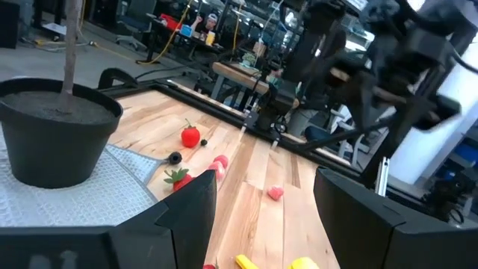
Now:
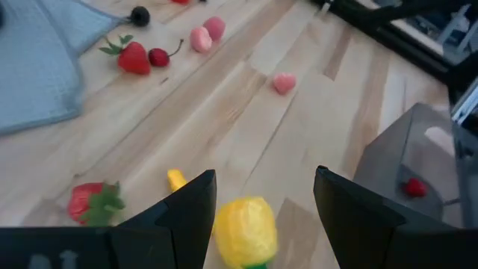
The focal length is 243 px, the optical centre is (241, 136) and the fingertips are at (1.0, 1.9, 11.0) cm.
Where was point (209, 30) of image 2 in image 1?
[222, 163]
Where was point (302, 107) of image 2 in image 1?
[291, 207]
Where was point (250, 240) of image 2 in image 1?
out of view
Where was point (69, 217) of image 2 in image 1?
out of view
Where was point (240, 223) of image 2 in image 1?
out of view
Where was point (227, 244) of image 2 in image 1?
out of view
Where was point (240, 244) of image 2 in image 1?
out of view
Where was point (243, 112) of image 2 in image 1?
[259, 214]
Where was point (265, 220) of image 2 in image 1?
out of view
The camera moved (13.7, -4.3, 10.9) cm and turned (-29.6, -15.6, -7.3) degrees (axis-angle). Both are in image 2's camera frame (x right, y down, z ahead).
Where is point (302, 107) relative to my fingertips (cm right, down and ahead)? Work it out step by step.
Same point in image 1: (291, 207)
Lens distortion: small
Without the rotation = (291, 207) rotated by (29.6, 15.6, 7.3) degrees = (363, 90)
Shift in x = 363 - 302 = 61 px
Pixels from centre = 363 - 241 = 122 px
Depth = (focal length * move right - pixels from centre * move ahead) / shift = (243 * 13.7 - 122 * 10.9) / 61 = (3329.1 - 1329.8) / 61 = 1999.3 / 61 = 32.8 cm
Right of the camera = (x - centre x) * depth / focal length = (302 - 241) * 32.8 / 243 = 8.2 cm
Down from the camera = (y - centre y) * depth / focal length = (107 - 136) * 32.8 / 243 = -3.9 cm
Offset = (right, down, depth) - fingertips = (8.2, -3.9, 32.8) - (1.0, 1.9, 11.0) = (7.2, -5.8, 21.8) cm
If I closed now, would that point be between the fingertips? no
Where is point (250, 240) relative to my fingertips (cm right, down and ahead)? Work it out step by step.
Same point in image 1: out of view, so can't triangulate
Depth by eye ≈ 17.2 cm
Right of the camera = (x - centre x) * depth / focal length = (250 - 241) * 17.2 / 243 = 0.6 cm
Down from the camera = (y - centre y) * depth / focal length = (240 - 136) * 17.2 / 243 = 7.4 cm
Offset = (right, down, depth) - fingertips = (0.6, 7.4, 17.2) - (1.0, 1.9, 11.0) = (-0.4, 5.5, 6.2) cm
If I closed now, would that point be between the fingertips? no
